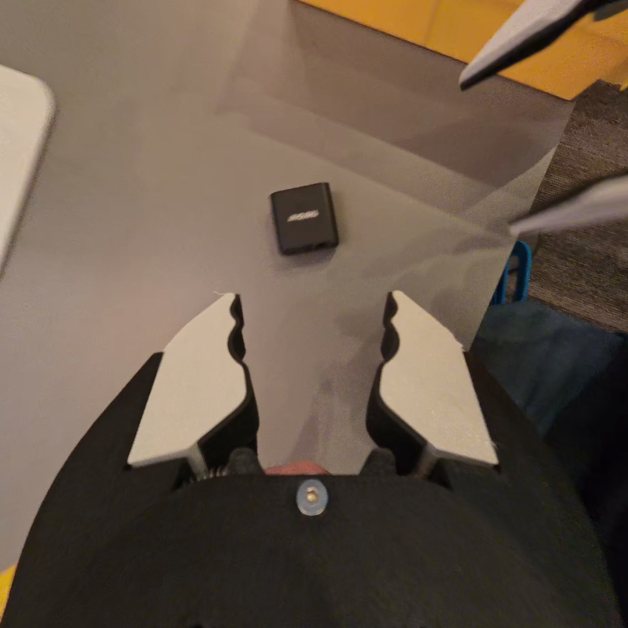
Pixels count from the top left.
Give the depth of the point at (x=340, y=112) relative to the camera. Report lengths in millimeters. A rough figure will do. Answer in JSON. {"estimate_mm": 238}
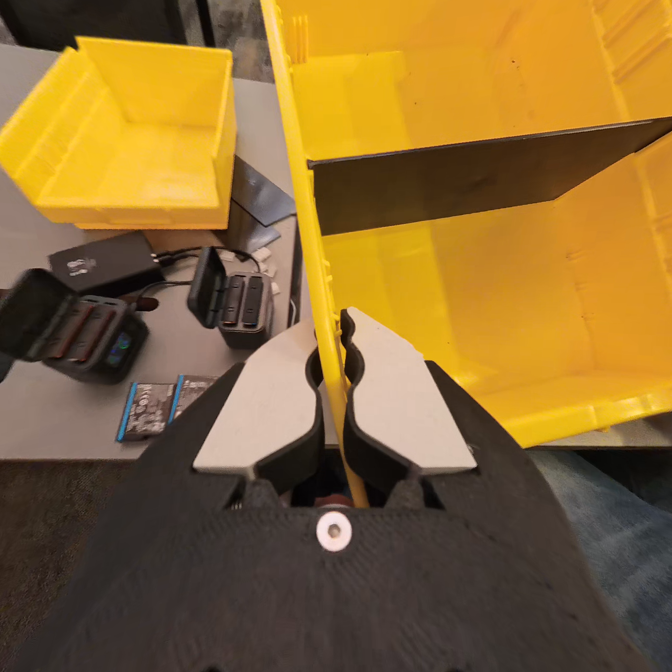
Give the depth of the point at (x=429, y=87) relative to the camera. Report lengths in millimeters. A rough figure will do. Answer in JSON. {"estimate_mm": 206}
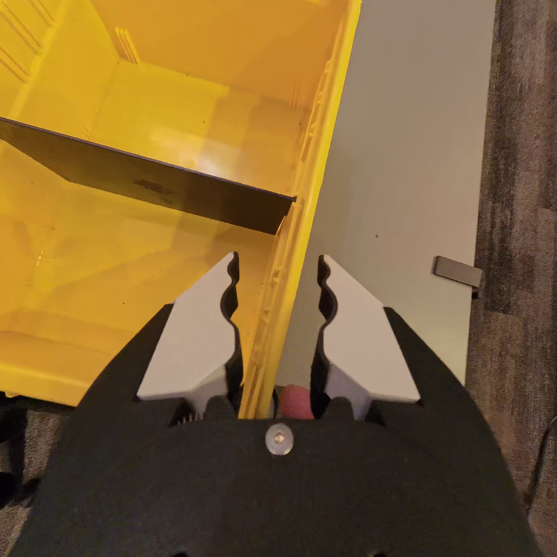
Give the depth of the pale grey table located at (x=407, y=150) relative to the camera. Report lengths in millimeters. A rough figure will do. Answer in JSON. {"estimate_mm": 235}
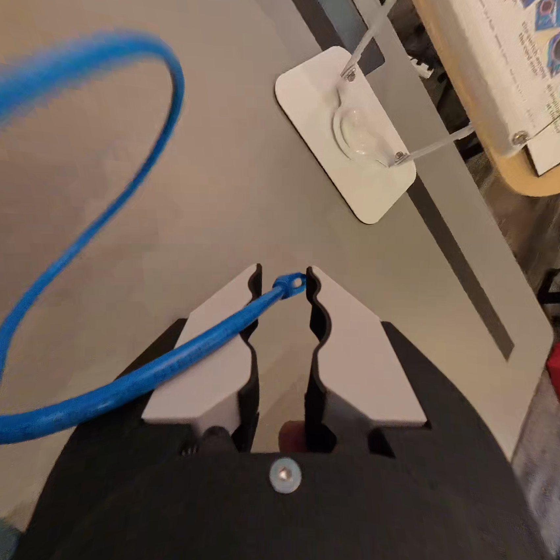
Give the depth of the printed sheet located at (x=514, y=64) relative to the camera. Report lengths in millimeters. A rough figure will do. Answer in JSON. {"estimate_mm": 227}
